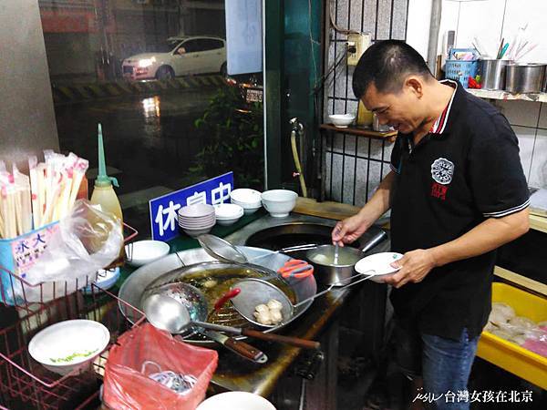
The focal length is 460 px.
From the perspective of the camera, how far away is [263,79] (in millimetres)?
2930

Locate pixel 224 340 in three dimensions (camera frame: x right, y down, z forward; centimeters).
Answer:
(-15, 43, 144)

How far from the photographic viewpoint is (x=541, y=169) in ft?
9.33

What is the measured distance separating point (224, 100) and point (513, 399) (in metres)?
2.49

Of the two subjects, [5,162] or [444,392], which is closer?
[5,162]

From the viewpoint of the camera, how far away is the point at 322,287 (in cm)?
193

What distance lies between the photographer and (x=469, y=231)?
5.67 feet

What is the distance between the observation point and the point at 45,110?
171cm

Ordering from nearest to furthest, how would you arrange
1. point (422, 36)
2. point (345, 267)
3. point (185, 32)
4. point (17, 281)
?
point (17, 281) → point (345, 267) → point (185, 32) → point (422, 36)

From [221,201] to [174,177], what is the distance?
1.23 ft

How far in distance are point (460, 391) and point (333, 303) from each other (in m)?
0.78

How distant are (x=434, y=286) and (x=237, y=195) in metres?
1.32

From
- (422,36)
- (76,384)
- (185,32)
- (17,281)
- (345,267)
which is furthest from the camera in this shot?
(422,36)

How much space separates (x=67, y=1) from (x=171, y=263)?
112 cm

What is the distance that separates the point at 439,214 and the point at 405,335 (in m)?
0.73

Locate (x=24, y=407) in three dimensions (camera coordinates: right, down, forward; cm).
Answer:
(-86, 70, 158)

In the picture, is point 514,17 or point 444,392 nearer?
point 444,392

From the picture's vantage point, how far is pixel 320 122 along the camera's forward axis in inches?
121

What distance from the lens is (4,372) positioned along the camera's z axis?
143cm

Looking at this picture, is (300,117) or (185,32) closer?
(185,32)

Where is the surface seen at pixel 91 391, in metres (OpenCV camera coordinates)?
(-0.62, 0.63, 1.55)

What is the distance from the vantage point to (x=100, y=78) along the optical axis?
195cm

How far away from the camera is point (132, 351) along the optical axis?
132cm
